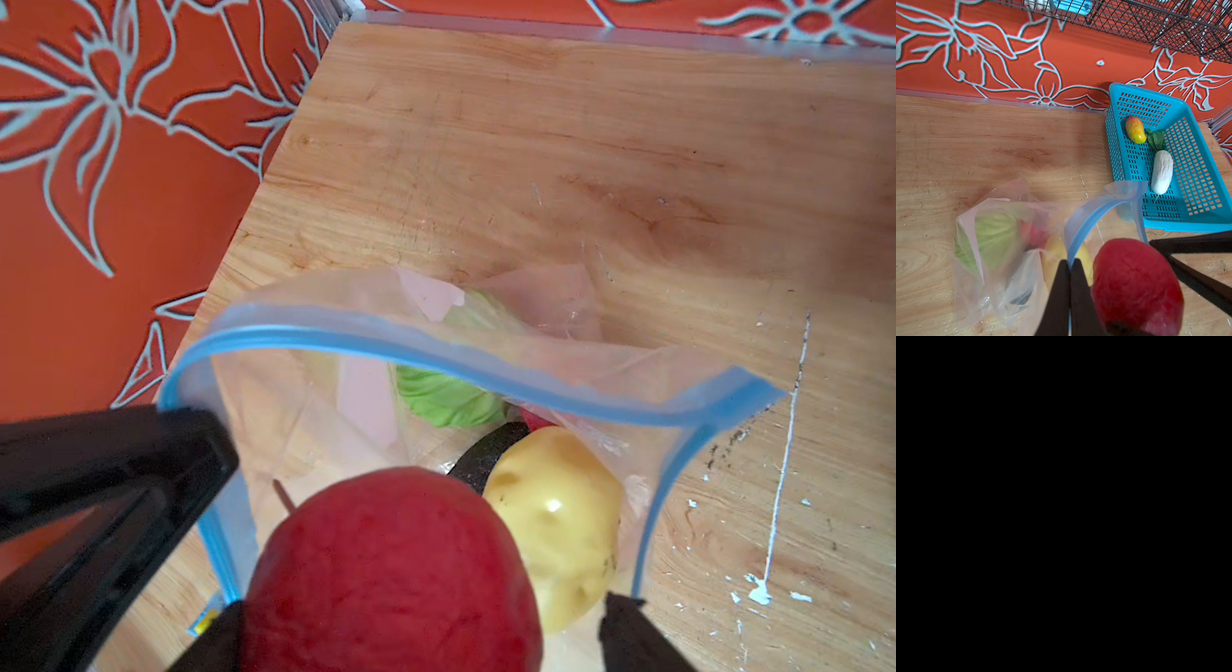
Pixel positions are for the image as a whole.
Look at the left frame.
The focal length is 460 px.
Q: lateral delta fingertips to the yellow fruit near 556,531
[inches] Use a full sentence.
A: The off-center distance of the yellow fruit near 556,531 from the gripper centerline is 2.3 in to the right.
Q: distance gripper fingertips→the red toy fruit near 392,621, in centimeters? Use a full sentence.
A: The Euclidean distance from the gripper fingertips to the red toy fruit near 392,621 is 2.0 cm.
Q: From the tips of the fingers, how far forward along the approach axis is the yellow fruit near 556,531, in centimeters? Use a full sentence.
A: The axial distance from the jaws to the yellow fruit near 556,531 is 8.9 cm.
